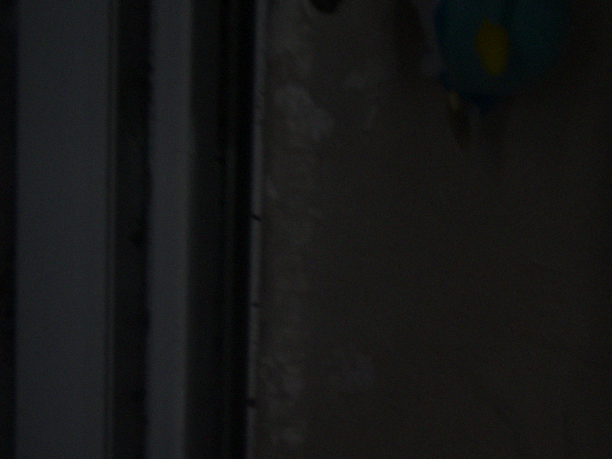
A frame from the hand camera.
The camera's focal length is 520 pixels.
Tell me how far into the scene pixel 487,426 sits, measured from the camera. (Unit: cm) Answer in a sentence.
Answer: Seen from the camera, pixel 487,426 lies at a depth of 11.6 cm.
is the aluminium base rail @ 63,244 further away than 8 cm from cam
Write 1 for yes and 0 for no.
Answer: 1
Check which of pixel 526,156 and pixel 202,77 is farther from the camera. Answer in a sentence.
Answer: For pixel 526,156 versus pixel 202,77, the deeper object is pixel 202,77.
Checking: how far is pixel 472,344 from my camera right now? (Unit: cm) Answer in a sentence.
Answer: Along the camera's viewing axis, pixel 472,344 is 11.8 cm out.
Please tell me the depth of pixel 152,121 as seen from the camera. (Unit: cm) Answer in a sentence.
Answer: The camera is separated from pixel 152,121 by 14.7 cm.
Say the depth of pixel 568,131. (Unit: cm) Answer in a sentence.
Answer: Along the camera's viewing axis, pixel 568,131 is 11.4 cm out.
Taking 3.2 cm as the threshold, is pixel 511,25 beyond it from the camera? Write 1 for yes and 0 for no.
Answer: 1
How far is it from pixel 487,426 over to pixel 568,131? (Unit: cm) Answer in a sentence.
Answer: In the real scene, pixel 487,426 and pixel 568,131 are separated by 7.0 cm, point to point.
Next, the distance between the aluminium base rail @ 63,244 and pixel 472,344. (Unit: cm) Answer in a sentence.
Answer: The distance of the aluminium base rail @ 63,244 from pixel 472,344 is about 9.9 cm.
